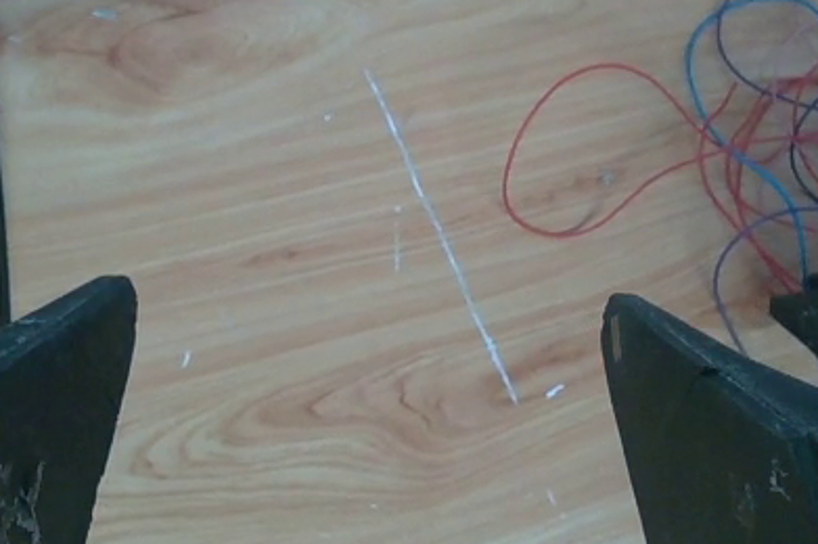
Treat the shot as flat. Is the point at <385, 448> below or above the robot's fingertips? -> below
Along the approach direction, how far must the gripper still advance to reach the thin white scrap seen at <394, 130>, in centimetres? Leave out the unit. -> 19.3
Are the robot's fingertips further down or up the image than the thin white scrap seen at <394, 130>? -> down
